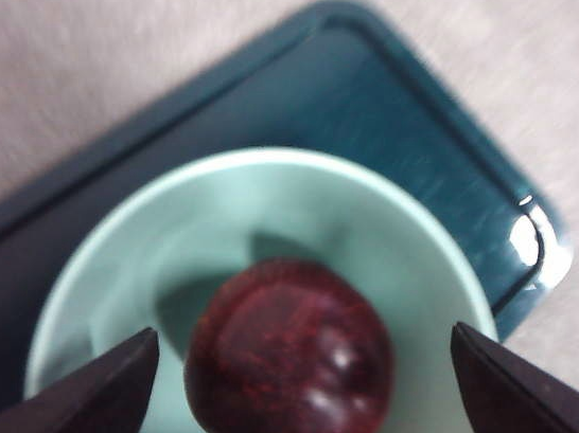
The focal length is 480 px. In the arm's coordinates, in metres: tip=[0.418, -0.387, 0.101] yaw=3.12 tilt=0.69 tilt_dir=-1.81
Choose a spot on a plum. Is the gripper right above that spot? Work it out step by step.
Plum: pixel (291, 365)
Where the gripper would land: (306, 340)
Offset right in the image ≈ -0.004 m
Offset up in the image ≈ -0.007 m
Image right, in the arm's axes = (cos(yaw), sin(yaw)) = (cos(3.12), sin(3.12)) = (-1.000, 0.022)
Image up, in the arm's axes = (-sin(yaw), cos(yaw)) = (-0.022, -1.000)
Move = offset right × image right + offset up × image up = -0.004 × (-1.000, 0.022) + (-0.007) × (-0.022, -1.000) = (0.004, 0.007) m
Goal = tip + move = (0.418, -0.387) + (0.004, 0.007) = (0.422, -0.380) m
Length of the move = √(0.004² + 0.007²) = 0.008 m
Lined up (within 0.02 m)? 0.008 < 0.02, so yes
